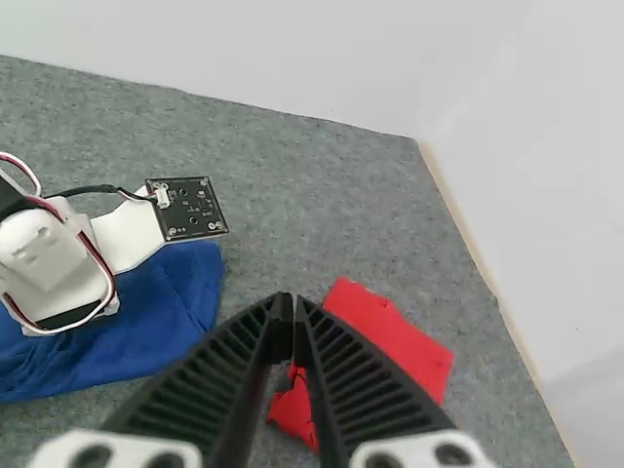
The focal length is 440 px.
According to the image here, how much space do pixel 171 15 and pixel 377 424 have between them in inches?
18.95

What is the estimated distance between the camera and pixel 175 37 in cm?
47.5

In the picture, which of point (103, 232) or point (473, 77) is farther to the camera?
point (473, 77)

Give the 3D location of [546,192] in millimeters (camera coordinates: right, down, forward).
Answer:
(258, -49, 506)

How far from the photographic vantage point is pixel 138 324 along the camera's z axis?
35.8 cm

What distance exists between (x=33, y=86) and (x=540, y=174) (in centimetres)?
56.0

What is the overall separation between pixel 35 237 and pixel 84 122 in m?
0.332

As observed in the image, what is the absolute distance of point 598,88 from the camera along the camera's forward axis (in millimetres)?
448

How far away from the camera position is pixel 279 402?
0.355 metres

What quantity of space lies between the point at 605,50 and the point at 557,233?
0.193 metres

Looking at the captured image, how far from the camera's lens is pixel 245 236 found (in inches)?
17.87

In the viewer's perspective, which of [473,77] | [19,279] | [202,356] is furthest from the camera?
[473,77]

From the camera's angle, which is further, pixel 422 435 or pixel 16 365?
pixel 16 365

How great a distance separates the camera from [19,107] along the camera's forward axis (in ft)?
1.417

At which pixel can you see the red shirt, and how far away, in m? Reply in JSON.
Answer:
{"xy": [395, 337], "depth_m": 0.427}

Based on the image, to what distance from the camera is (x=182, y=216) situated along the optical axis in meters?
0.235

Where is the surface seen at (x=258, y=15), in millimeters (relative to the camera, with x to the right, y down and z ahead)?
(-66, -233, 467)

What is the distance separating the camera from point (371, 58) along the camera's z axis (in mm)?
536
